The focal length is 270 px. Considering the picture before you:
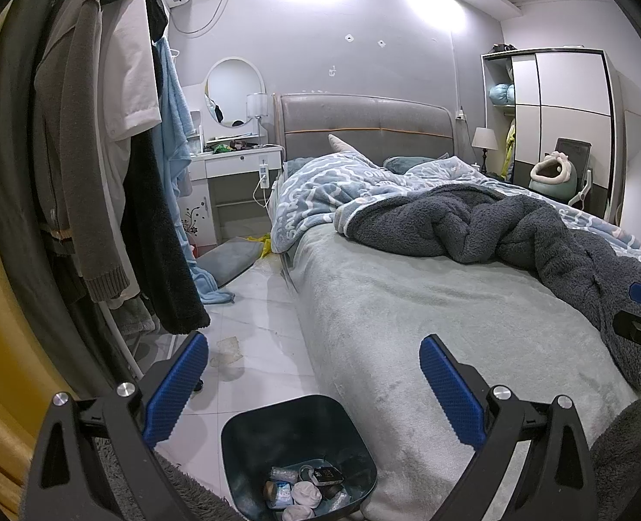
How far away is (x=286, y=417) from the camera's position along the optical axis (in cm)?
43.0

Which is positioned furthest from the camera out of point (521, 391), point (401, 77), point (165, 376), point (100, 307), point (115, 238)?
point (401, 77)

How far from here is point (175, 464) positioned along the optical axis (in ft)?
1.559

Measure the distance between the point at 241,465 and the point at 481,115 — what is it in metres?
3.109

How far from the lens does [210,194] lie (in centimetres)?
156.8

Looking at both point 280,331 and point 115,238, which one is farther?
point 280,331

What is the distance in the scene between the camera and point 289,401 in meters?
0.420

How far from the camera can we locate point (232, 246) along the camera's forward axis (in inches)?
62.70

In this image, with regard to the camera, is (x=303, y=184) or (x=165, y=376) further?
(x=303, y=184)

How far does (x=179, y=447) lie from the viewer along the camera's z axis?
530mm

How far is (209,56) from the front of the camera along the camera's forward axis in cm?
138.0

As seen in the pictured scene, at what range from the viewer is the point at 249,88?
1563mm

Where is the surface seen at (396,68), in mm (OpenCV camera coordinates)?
(654, -1604, 1736)

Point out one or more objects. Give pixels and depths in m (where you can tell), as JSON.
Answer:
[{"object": "white tiled floor", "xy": [254, 315], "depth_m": 1.118}, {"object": "wardrobe", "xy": [565, 116]}, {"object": "grey headboard", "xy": [366, 121], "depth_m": 1.736}, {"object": "dark trash bin", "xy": [245, 440], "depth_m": 0.401}, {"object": "blue patterned duvet", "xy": [314, 190], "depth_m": 0.899}, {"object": "oval mirror", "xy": [233, 93]}]

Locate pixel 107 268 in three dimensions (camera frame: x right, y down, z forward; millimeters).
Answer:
(-366, 15, 349)

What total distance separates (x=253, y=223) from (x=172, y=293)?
1469mm

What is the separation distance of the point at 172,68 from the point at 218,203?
3.752 ft

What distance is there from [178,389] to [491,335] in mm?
394
